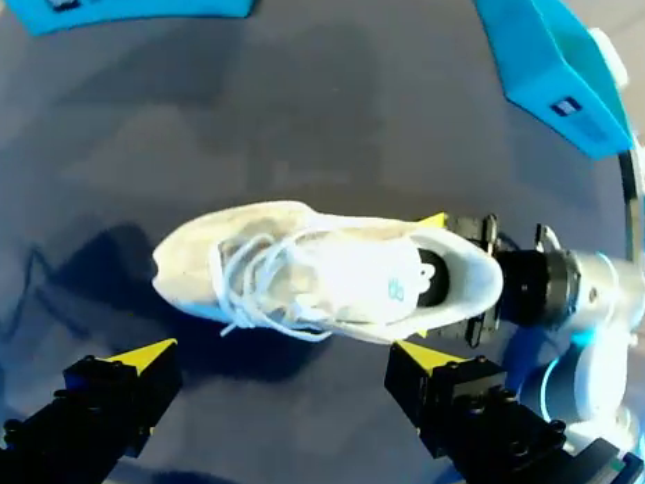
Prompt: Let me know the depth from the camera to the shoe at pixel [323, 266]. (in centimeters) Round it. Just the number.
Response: 19

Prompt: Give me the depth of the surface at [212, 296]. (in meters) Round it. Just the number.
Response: 0.19

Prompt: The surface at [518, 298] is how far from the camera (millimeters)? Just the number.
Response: 223

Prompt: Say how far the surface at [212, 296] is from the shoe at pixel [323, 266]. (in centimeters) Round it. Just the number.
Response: 8

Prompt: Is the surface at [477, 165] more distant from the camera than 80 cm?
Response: No.

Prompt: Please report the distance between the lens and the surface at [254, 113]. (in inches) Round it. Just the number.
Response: 11

